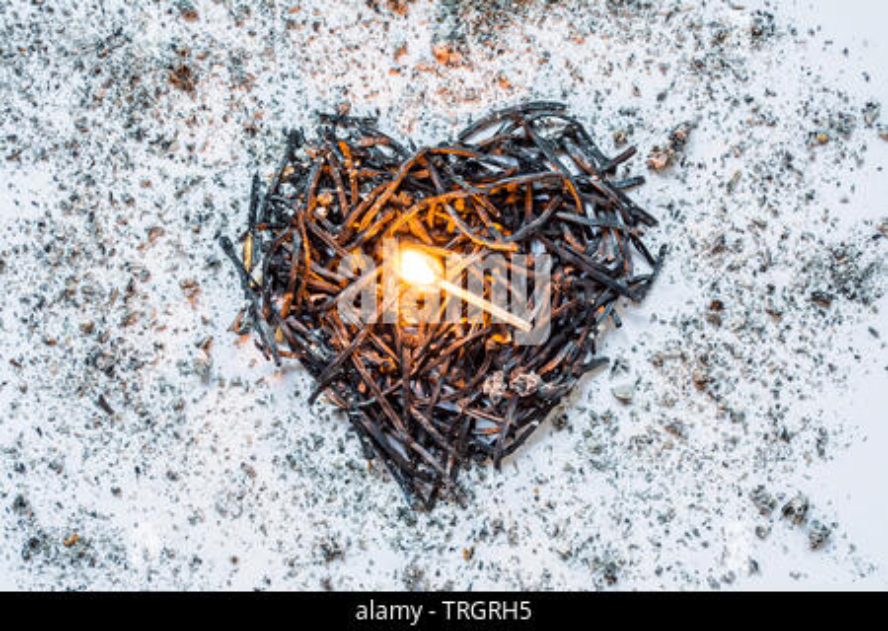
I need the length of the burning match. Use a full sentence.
Along its longest axis, the burning match measures 4.7 centimeters.

